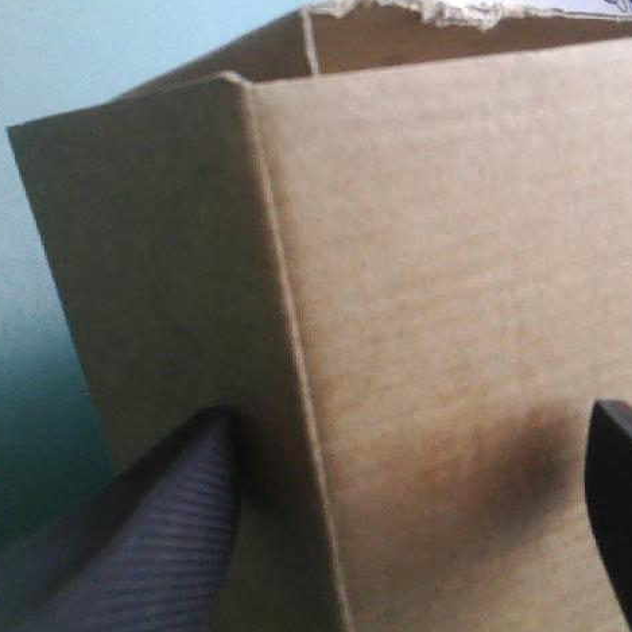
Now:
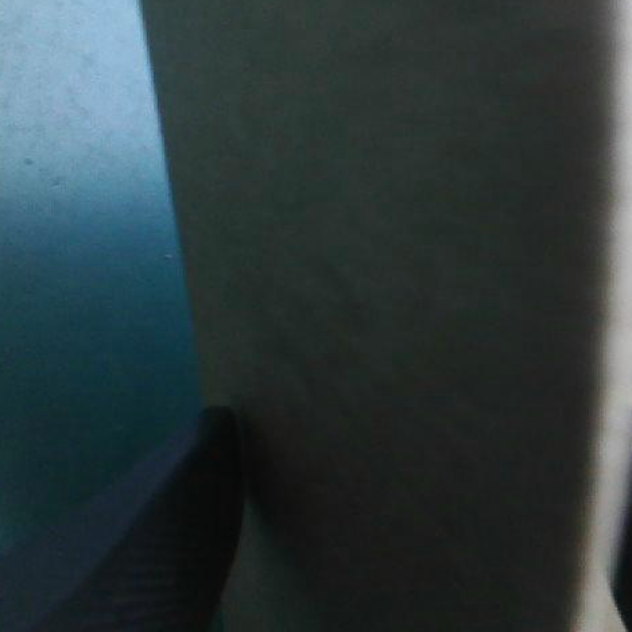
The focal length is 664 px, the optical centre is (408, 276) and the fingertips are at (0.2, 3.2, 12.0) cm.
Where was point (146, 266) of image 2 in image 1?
[72, 406]
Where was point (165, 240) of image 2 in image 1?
[83, 381]
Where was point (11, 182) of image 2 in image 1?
out of view
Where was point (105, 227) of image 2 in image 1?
[31, 384]
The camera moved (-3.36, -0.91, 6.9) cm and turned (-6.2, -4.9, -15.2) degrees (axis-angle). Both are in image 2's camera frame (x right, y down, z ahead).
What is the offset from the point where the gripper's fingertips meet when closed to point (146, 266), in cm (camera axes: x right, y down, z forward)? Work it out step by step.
In image 1: (72, 406)
Lens distortion: small, but the shift is too small to rely on once the turn is undone
Estimated depth ≈ 25.6 cm
Right of the camera = (x - centre x) · depth / focal length = (146 - 408) · 25.6 / 664 = -10.1 cm
Down from the camera = (y - centre y) · depth / focal length = (266 - 276) · 25.6 / 664 = -0.4 cm
Offset = (right, down, depth) - fingertips = (-10.1, -0.4, 25.6) - (0.2, 3.2, 12.0) = (-10.3, -3.6, 13.6) cm
Between the fingers? no
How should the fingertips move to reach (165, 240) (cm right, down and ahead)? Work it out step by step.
In image 1: (83, 381)
Lens distortion: small, but the shift is too small to rely on once the turn is undone
Estimated depth ≈ 26.3 cm
Right of the camera = (x - centre x) · depth / focal length = (165 - 408) · 26.3 / 664 = -9.6 cm
Down from the camera = (y - centre y) · depth / focal length = (240 - 276) · 26.3 / 664 = -1.4 cm
Offset = (right, down, depth) - fingertips = (-9.6, -1.4, 26.3) - (0.2, 3.2, 12.0) = (-9.8, -4.6, 14.3) cm
Between the fingers? no
